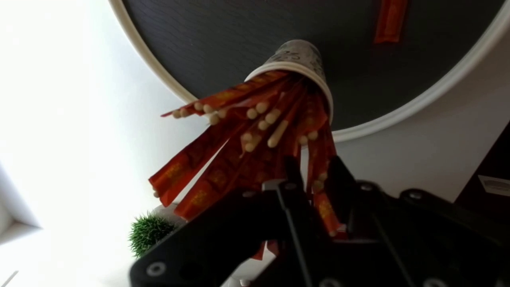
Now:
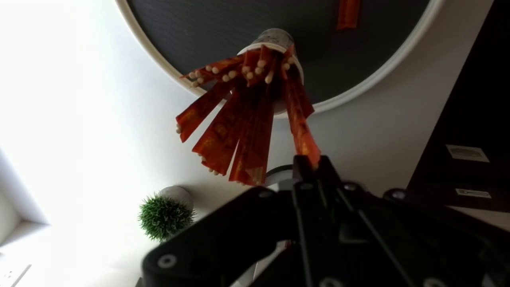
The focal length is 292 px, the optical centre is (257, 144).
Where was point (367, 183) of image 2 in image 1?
hidden
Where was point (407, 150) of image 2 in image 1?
[442, 190]
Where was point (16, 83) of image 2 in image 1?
[4, 81]
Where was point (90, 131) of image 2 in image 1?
[82, 138]
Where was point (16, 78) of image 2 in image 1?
[4, 75]
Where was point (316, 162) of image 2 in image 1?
on the gripper
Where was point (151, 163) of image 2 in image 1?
[147, 177]
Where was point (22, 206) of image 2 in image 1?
[14, 208]
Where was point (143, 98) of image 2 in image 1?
[140, 108]
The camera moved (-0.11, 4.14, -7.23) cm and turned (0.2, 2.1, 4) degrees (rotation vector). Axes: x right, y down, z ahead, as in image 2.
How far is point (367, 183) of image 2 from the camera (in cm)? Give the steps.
Same point in image 1: hidden, so can't triangulate
Depth by eye ≈ 58.6 cm
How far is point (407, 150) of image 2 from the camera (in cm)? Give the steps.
Same point in image 1: (442, 190)
Lens distortion: small
Corrected for the turn = (442, 190) rotated by (-0.2, -2.1, -4) degrees = (430, 178)
Shift in y = 178 − 150 = 28 px
Pixels from centre = 178 − 144 = 34 px
Depth = (focal length × move down − pixels from centre × move ahead) ÷ shift = (292 × 4.14 − 34 × (-7.23)) ÷ 28 = (1208.88 − (-245.82)) ÷ 28 = 1454.7 ÷ 28 = 52.0 cm
